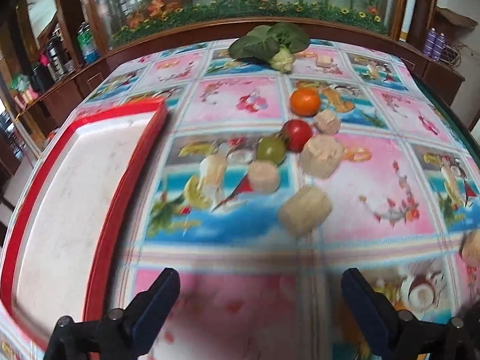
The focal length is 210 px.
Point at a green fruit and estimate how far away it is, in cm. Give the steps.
Pixel: (271, 148)
Opposite edges: (257, 145), (285, 152)
Span in the image = √((285 − 257)² + (152 − 145)²) = 29 px
Physical span ≈ 2.5 cm
Depth = focal length × physical span / span in the image = 210 × 2.5 / 29 = 18.1 cm
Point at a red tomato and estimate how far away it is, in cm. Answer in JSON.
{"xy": [297, 131], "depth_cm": 17.4}
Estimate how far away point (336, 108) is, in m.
0.239
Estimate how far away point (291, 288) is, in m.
0.135
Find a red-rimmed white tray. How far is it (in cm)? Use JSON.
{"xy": [84, 154], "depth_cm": 21.3}
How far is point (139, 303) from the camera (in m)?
0.074
